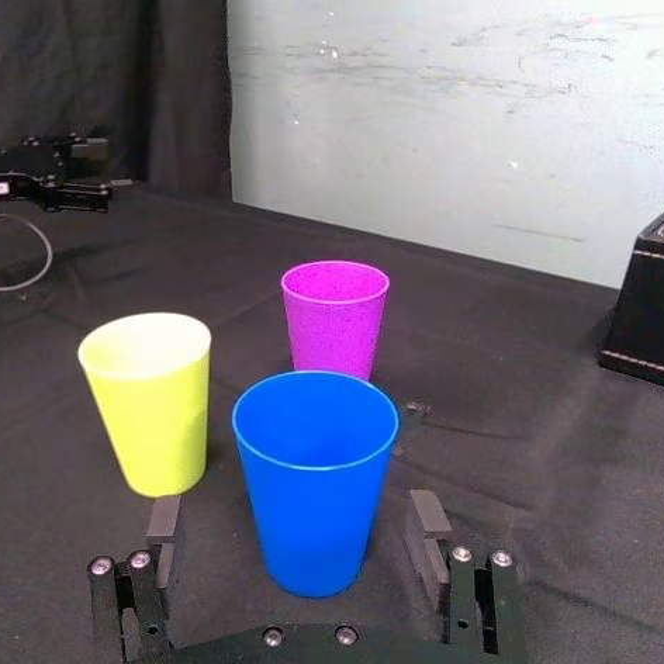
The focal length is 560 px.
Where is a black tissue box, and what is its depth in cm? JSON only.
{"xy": [653, 343], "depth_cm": 35.6}
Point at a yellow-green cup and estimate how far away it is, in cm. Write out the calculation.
Location: (118, 358)
Opposite edges: (144, 314), (144, 495)
Apparent size = 495 - 314 = 181 px
True size ≈ 9.5 cm
Distance = focal length × true size / apparent size = 560 × 9.5 / 181 = 29.4 cm
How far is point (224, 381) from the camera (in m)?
0.386
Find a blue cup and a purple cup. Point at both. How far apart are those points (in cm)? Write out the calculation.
Blue cup: at (315, 431), depth ≈ 25.6 cm
Purple cup: at (328, 332), depth ≈ 31.3 cm
Offset across the image ≈ 4.7 cm
Depth offset = 31.3 - 25.6 = 5.7 cm
Straight-line distance = √(offset across the image² + depth offset²) = √(4.7² + 5.7²) = 7.4 cm
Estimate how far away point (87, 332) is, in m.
0.458
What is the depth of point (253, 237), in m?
0.653
